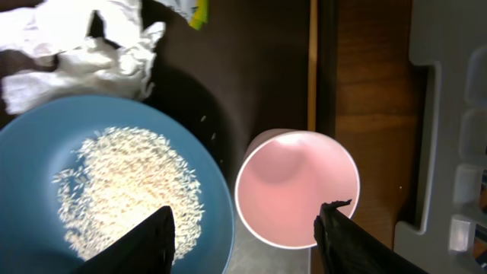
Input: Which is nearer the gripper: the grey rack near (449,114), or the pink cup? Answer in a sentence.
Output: Go with the pink cup.
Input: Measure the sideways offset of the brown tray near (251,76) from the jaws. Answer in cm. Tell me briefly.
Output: Looks like 0.8 centimeters right.
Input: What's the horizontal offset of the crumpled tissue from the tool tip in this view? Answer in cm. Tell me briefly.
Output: 13.0 centimeters left, roughly.
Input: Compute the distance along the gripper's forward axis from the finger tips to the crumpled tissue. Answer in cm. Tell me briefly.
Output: Roughly 12.7 centimeters.
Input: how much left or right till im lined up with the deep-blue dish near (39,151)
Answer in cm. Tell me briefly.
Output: From here, 17.1 centimeters left.
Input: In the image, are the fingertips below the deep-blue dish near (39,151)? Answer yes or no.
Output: Yes.
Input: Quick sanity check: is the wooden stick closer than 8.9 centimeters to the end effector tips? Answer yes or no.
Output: No
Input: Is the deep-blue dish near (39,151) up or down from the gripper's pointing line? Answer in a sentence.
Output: It's down in the gripper's frame.
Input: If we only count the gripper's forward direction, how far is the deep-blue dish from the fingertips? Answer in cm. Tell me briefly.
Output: Approx. 10.9 centimeters.
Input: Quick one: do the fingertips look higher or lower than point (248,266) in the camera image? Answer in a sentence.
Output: The fingertips are higher in the camera image.
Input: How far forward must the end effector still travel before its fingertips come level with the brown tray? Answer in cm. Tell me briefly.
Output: About 15.5 centimeters, forward only.
